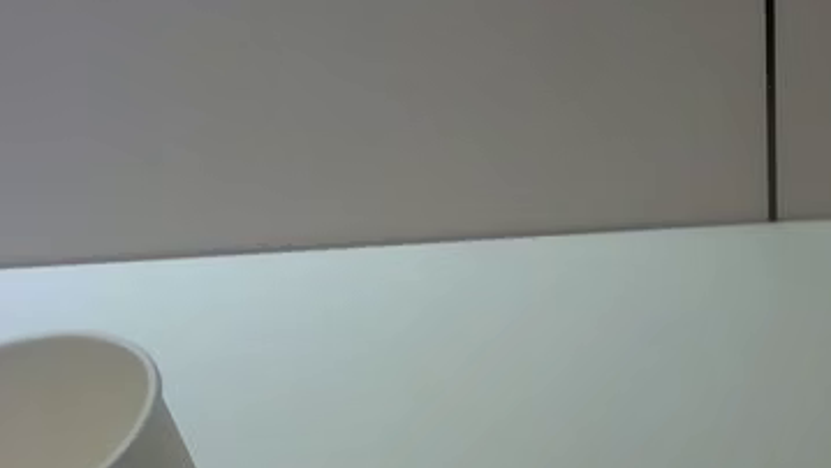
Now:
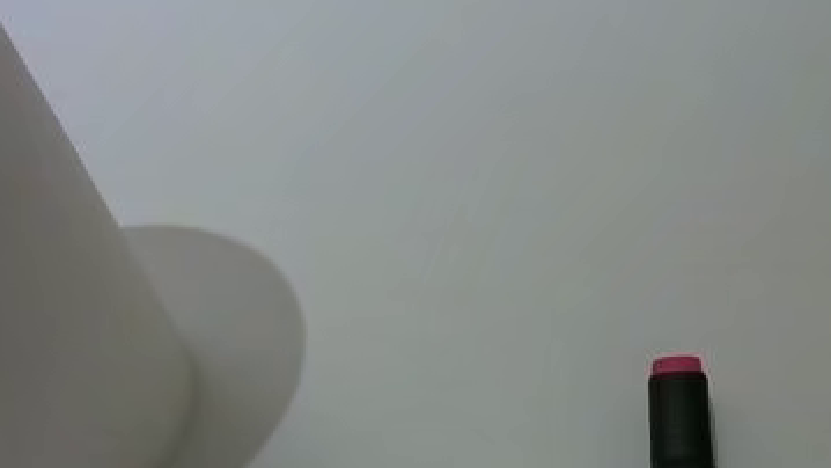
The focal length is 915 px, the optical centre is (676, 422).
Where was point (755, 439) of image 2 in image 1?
out of view
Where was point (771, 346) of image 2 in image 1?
out of view
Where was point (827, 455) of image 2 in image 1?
out of view
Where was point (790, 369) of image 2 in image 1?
out of view
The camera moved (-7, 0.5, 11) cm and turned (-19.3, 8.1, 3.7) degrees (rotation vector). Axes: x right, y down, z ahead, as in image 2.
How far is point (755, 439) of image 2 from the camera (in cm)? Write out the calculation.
In image 1: out of view, so can't triangulate
Depth ≈ 23.0 cm
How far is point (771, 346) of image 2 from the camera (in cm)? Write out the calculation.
In image 1: out of view, so can't triangulate
Depth ≈ 24.1 cm
